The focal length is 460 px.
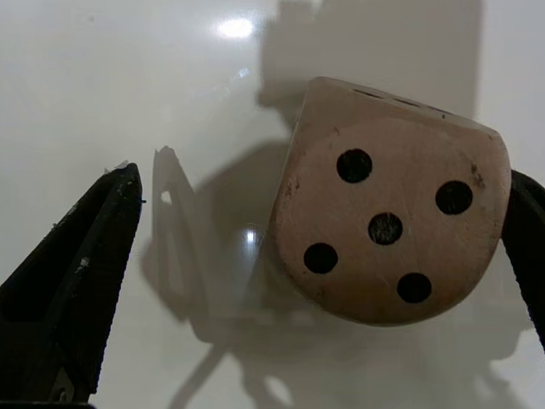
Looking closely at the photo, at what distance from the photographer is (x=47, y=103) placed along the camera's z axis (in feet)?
0.517

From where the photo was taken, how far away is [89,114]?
0.157 metres

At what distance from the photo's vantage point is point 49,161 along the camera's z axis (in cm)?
16.3

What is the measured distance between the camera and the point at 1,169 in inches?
6.51

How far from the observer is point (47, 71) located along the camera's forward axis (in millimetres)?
154

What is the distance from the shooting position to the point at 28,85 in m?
0.156

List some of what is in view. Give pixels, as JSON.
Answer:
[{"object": "tan die", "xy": [389, 215]}]
